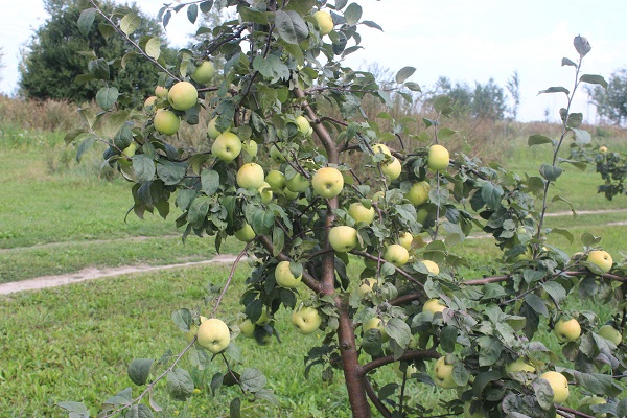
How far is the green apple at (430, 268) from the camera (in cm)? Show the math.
Endpoints: (424, 260), (437, 275)
True size ≈ 5.2 cm
Size in pixels = √((437 - 424)² + (275 - 260)²) = 20 px
Focal length ≈ 570 px
Depth = focal length × true size / size in pixels = 570 × 5.2 / 20 = 148.2 cm
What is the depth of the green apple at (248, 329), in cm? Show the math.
Endpoints: (247, 318), (247, 337)
True size ≈ 5.6 cm
Size in pixels = 337 - 318 = 19 px
Depth = focal length × true size / size in pixels = 570 × 5.6 / 19 = 168.0 cm
